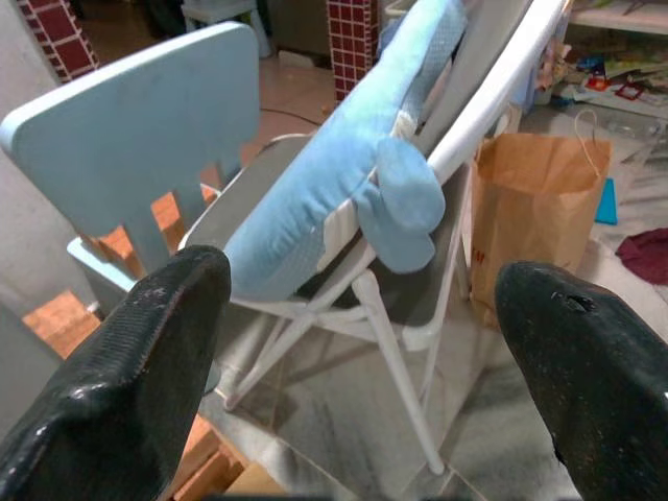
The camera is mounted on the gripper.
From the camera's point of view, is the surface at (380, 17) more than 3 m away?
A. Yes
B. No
B.
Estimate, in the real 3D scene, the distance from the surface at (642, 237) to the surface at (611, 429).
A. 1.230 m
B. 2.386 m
A.
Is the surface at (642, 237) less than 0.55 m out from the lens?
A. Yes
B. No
B.
